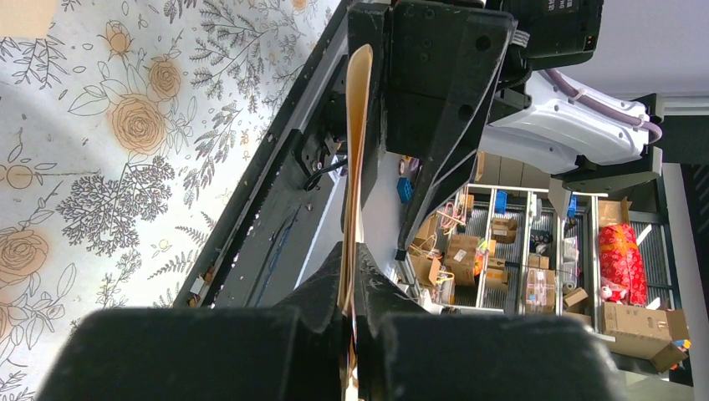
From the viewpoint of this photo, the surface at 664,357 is 307.2 cm away.
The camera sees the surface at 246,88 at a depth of 34.9 cm.
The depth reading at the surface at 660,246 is 383.4 cm.
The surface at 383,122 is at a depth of 22.5 cm.
